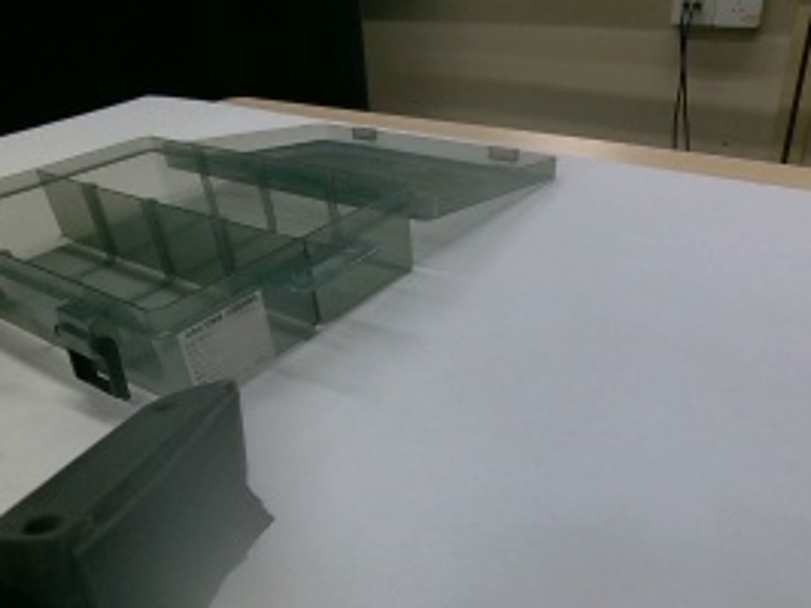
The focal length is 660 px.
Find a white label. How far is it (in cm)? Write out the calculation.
Pixel: (223, 342)
Edge pixels: (185, 366), (267, 326)
Apparent span = sqrt((267 - 185)^2 + (366 - 326)^2) = 91 px
True span: about 3.3 cm
Distance = focal length * true span / apparent span = 660 * 3.3 / 91 = 23.9 cm
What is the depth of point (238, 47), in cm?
115.0
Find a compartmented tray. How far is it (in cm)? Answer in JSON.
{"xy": [174, 253], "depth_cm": 30.1}
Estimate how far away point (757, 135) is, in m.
1.431
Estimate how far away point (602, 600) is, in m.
0.160
